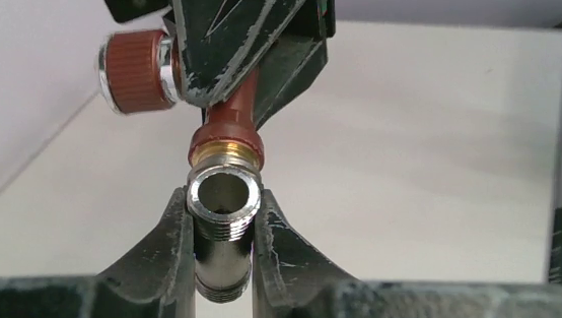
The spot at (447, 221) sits 47.6 cm from the camera.
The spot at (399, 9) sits 78.0 cm from the camera.
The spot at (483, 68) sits 62.4 cm from the camera.
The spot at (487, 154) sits 52.5 cm from the camera.
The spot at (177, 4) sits 18.4 cm from the camera.
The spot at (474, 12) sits 73.8 cm from the camera.
